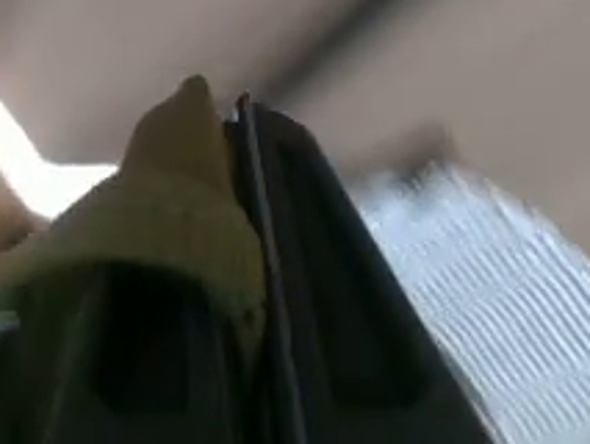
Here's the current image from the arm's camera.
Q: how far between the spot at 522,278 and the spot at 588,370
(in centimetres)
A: About 7 cm
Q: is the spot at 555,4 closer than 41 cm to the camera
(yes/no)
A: No
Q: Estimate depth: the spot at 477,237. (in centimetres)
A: About 60 cm
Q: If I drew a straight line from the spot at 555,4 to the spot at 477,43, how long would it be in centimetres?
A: About 6 cm
